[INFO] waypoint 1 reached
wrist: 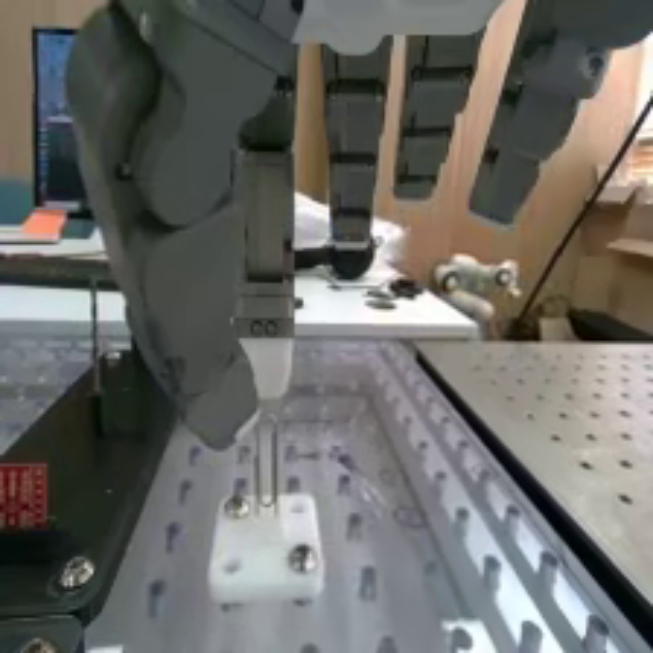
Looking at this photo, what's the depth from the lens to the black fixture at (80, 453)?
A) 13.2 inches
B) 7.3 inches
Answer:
B) 7.3 inches
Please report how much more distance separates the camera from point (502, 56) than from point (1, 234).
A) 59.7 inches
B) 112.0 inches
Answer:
A) 59.7 inches
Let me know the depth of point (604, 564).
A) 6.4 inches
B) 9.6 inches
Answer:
A) 6.4 inches
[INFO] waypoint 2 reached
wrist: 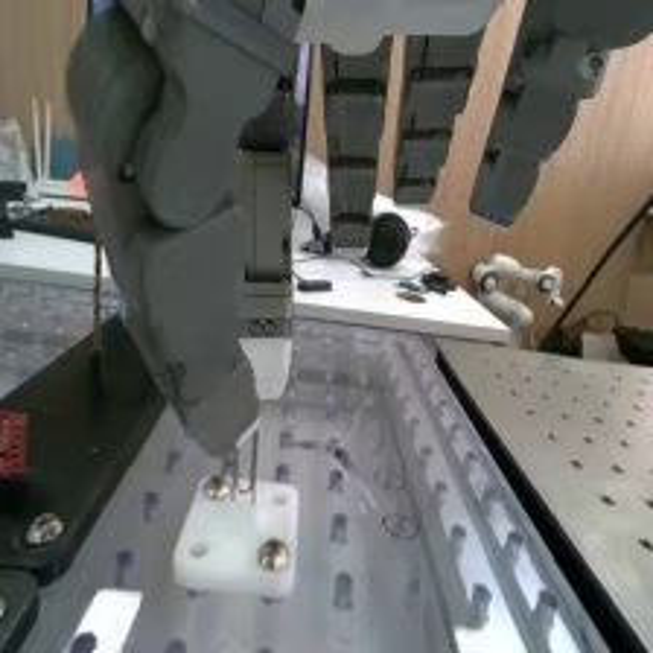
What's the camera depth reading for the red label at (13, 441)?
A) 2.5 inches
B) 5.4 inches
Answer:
B) 5.4 inches
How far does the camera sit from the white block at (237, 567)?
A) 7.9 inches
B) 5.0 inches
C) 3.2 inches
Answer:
B) 5.0 inches
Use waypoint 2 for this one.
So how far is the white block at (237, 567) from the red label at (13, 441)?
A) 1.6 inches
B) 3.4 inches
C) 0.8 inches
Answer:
B) 3.4 inches
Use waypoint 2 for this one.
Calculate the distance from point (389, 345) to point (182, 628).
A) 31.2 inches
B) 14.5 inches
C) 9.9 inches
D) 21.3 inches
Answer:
C) 9.9 inches
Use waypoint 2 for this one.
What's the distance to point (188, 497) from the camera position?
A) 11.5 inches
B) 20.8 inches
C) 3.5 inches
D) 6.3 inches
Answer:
D) 6.3 inches
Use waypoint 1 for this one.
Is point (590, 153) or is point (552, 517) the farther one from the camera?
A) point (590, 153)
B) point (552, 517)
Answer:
A) point (590, 153)
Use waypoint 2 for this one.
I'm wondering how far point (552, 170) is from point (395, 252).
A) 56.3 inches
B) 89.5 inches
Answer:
B) 89.5 inches
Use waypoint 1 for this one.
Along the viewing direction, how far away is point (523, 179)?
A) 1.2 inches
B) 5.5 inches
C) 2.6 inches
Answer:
B) 5.5 inches
